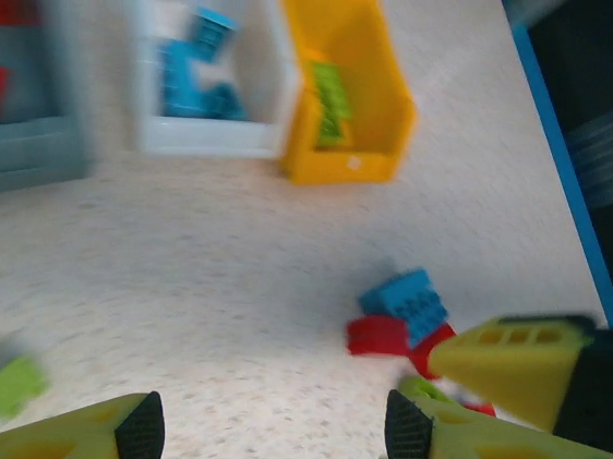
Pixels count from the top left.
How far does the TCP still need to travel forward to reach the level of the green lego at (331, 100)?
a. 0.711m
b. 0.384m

b. 0.384m

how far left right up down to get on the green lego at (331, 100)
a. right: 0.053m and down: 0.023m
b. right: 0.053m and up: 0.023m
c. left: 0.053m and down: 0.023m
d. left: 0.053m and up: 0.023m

b. right: 0.053m and up: 0.023m

